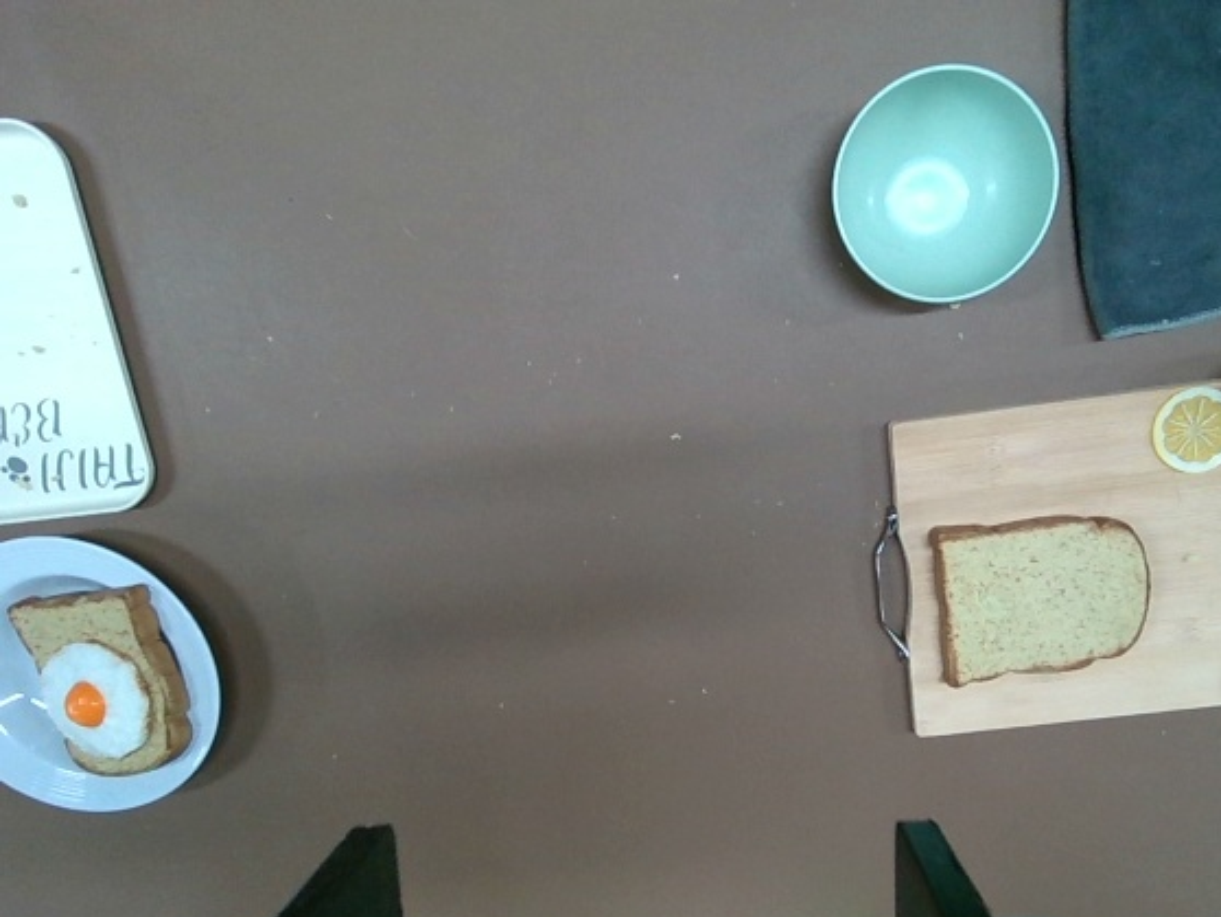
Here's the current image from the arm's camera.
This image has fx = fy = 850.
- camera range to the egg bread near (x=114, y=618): 59.1 centimetres
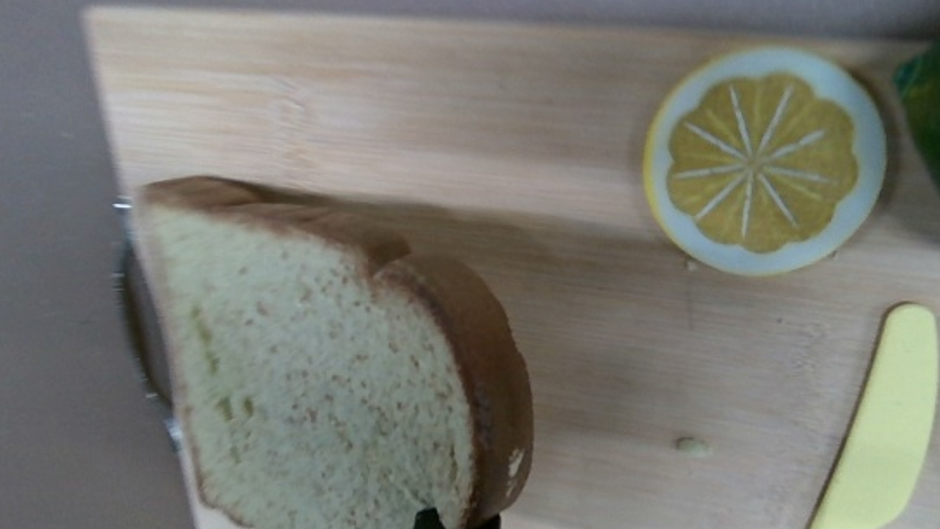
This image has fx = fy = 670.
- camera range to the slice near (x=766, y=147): 16.9 centimetres
